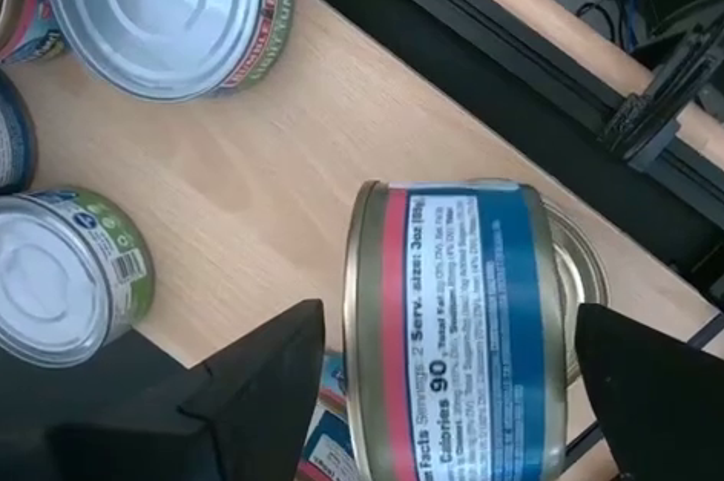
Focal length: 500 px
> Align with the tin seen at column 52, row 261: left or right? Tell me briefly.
Left.
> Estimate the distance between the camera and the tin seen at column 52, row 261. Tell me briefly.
I'd estimate 22.4 cm.
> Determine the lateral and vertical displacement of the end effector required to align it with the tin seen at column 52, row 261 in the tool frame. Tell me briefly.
Shift 17.3 cm left and 3.3 cm down.
